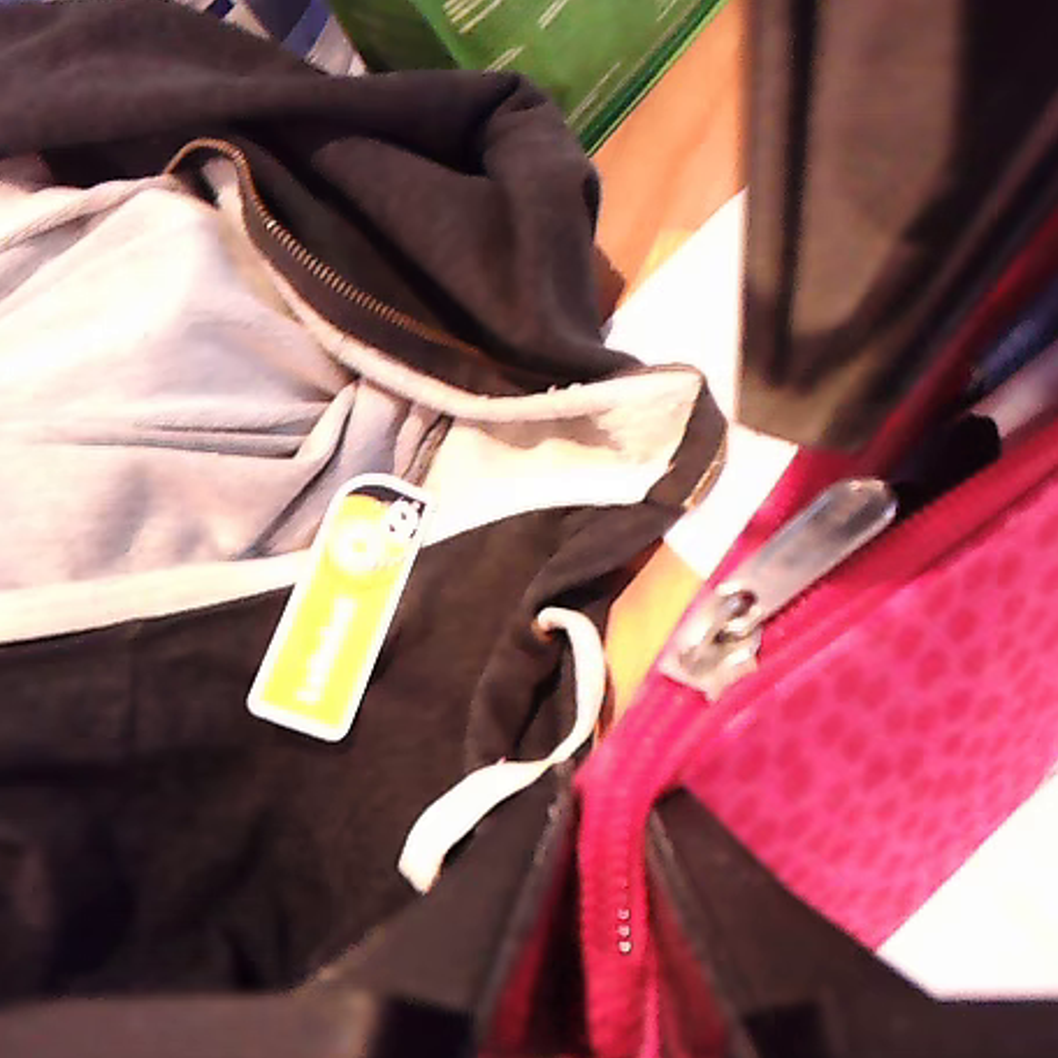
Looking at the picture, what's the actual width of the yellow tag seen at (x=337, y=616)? Just about 3.5 centimetres.
